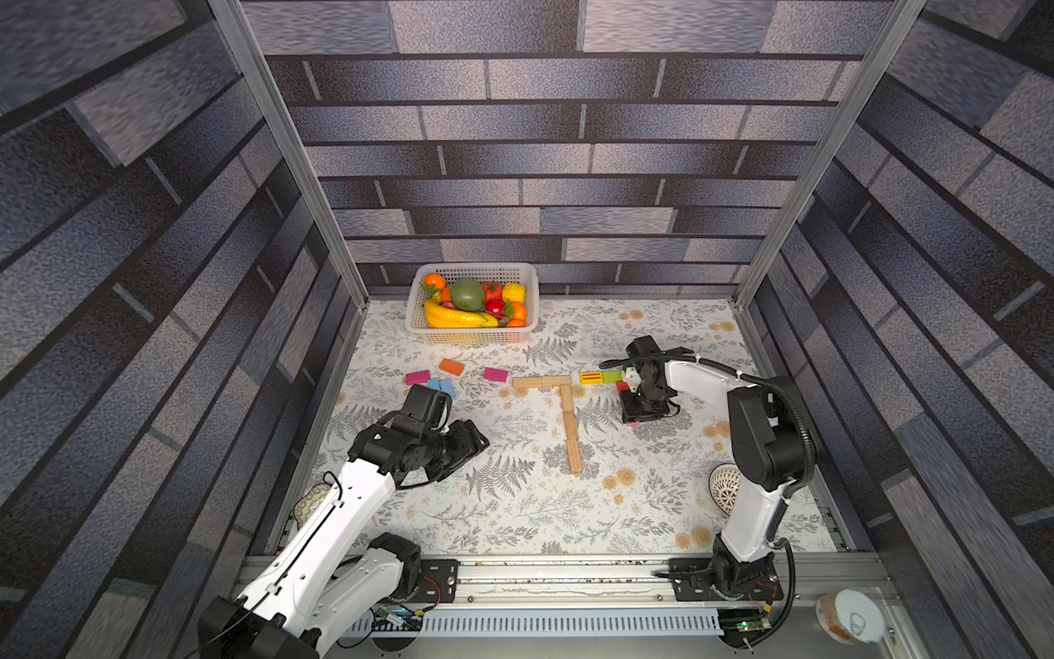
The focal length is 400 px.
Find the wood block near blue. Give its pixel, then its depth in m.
(567, 401), 1.002 m
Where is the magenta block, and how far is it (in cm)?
(488, 374), 104.9 cm
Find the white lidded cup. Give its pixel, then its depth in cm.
(850, 616), 67.5 cm
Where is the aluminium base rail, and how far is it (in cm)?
(850, 599), 69.1 cm
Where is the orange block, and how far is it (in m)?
(453, 367), 1.073 m
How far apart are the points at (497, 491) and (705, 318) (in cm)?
77.6
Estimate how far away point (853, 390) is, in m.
0.840
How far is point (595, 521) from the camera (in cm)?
82.9
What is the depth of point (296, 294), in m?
0.940
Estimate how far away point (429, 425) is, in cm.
62.2
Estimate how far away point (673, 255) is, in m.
1.162
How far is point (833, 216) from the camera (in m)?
0.897
